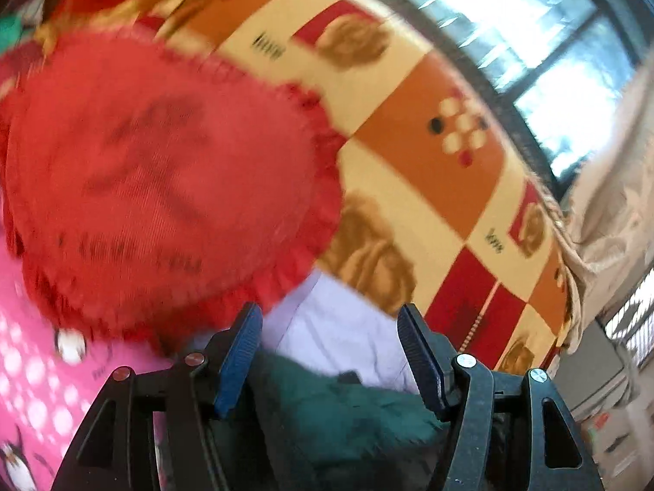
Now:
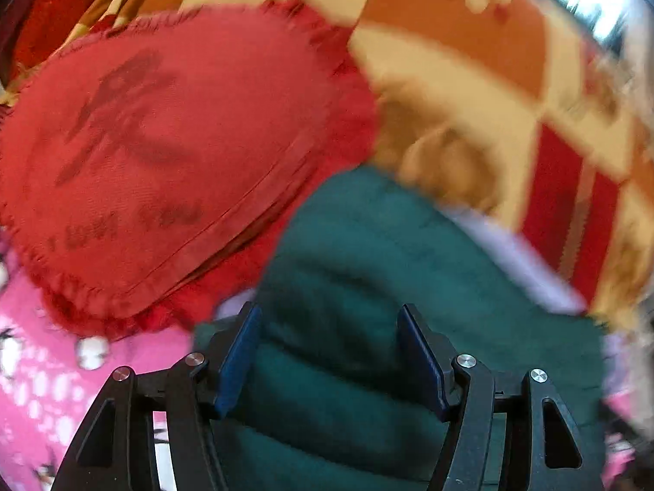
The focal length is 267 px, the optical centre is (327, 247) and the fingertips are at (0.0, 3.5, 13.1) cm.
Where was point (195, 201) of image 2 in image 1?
[198, 255]
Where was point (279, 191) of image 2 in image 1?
[257, 266]
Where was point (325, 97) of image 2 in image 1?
[308, 196]
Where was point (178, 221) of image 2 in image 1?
[182, 269]
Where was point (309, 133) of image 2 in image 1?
[289, 226]
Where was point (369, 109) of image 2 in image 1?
[335, 215]
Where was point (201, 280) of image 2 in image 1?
[183, 315]
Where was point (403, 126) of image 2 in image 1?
[353, 236]
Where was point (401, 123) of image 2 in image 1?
[352, 233]
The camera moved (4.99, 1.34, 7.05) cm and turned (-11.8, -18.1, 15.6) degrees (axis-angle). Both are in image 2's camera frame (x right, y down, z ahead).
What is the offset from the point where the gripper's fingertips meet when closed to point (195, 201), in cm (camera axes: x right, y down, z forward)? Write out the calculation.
Same point in image 1: (198, 255)
Lens distortion: noticeable, but triangulation still works here
Without the rotation = (198, 255) rotated by (11.8, 18.1, -15.6) degrees = (289, 222)
Parallax in x = 289 − 195 = 94 px
Pixels from centre = 289 − 327 = -38 px
Depth = (focal length × move right − pixels from centre × move ahead) / parallax = (267 × 4.99 − (-38) × 7.05) / 94 = (1332.33 − (-267.9)) / 94 = 1600.23 / 94 = 17.0 cm
Right of the camera ≈ -9.3 cm
Down from the camera ≈ -3.3 cm
Offset = (right, down, depth) − fingertips = (-9.3, -3.3, 17.0) − (0.0, 3.5, 13.1) = (-9.3, -6.8, 3.9) cm
Between the fingers? no
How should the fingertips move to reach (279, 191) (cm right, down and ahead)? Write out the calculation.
Same point in image 1: (257, 266)
Lens distortion: small
Without the rotation = (257, 266) rotated by (11.8, 18.1, -15.6) degrees = (342, 218)
Parallax in x = 342 − 279 = 63 px
Pixels from centre = 342 − 327 = 15 px
Depth = (focal length × move right − pixels from centre × move ahead) / parallax = (267 × 4.99 − 15 × 7.05) / 63 = (1332.33 − 105.75) / 63 = 1226.58 / 63 = 19.5 cm
Right of the camera ≈ -3.6 cm
Down from the camera ≈ -4.2 cm
Offset = (right, down, depth) − fingertips = (-3.6, -4.2, 19.5) − (0.0, 3.5, 13.1) = (-3.6, -7.7, 6.4) cm
Between the fingers? no
